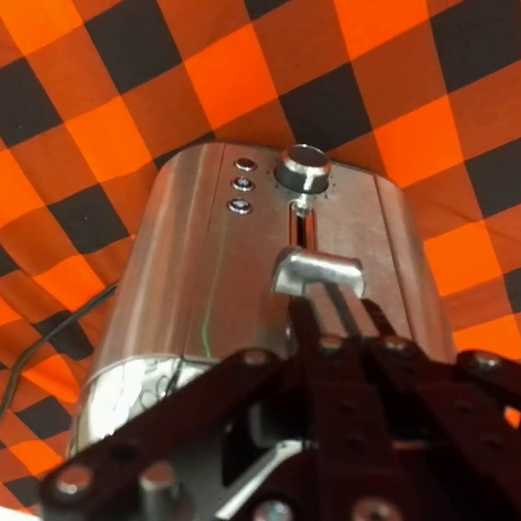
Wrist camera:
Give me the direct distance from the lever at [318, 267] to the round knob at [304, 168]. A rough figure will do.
~85 mm
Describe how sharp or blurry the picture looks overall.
The picture is somewhat soft and slightly blurry rather than crisp.
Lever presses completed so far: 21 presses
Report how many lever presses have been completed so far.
21 presses have been completed so far.
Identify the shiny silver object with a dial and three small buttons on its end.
It looks like a toaster with a brushed metal body.
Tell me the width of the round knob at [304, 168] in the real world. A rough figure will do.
~24 mm
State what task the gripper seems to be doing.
The gripper seems to be reaching for the lever on the toaster, probably to press it down.
